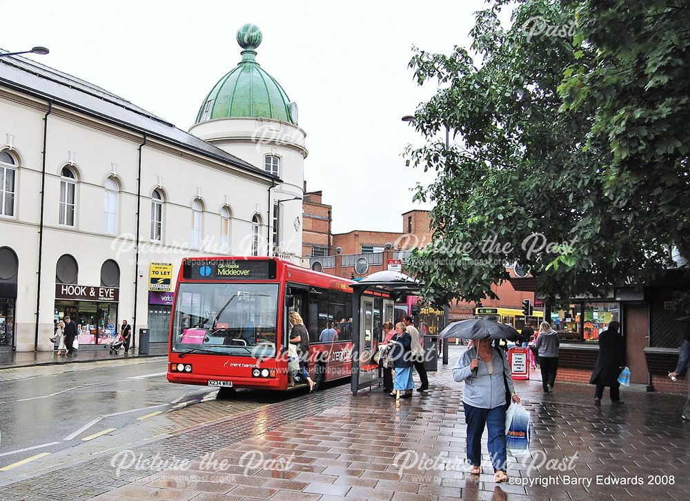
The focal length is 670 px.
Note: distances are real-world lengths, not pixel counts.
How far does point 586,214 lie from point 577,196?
0.40 m

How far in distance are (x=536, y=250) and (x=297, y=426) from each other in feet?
16.3

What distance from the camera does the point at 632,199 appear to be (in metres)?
8.92

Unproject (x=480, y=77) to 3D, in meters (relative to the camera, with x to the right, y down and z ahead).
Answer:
(2.59, -3.30, 12.88)

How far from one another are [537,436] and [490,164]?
20.8 feet

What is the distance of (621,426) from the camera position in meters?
10.8

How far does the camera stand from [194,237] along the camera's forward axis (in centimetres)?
3800

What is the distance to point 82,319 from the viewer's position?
30.5 metres

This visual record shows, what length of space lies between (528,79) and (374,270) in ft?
179

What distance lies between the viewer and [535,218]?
36.8 ft

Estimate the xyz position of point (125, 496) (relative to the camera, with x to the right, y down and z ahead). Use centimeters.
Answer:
(-199, 223, 612)

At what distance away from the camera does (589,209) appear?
34.0ft

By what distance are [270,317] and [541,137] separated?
19.8ft

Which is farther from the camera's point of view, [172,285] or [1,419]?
[172,285]

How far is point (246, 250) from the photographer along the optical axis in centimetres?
4178

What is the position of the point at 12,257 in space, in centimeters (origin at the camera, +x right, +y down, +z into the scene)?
(-1348, 29, 2731)

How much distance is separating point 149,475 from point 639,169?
20.2ft

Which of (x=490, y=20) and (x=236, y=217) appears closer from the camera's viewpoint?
(x=490, y=20)

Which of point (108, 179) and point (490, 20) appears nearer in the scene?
point (490, 20)

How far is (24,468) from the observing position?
7680 millimetres

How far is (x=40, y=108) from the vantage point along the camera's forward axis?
28.6m

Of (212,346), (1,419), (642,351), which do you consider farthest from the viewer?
(642,351)

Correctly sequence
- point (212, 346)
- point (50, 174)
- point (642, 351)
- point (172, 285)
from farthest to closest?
point (172, 285) > point (50, 174) > point (642, 351) > point (212, 346)
